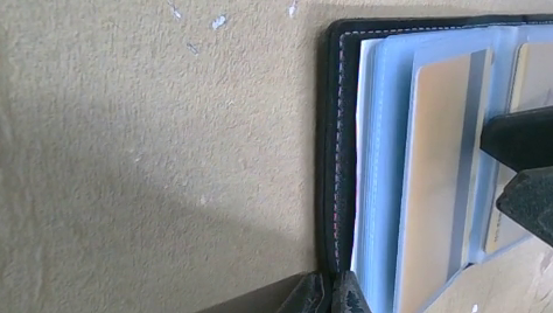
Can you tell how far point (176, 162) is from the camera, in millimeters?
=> 114 mm
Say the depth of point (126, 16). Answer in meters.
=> 0.101 m
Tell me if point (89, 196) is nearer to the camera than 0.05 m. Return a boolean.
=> false
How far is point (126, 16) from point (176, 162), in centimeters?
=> 3.1 cm
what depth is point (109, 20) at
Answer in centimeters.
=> 9.9 cm
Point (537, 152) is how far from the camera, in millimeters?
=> 173 mm
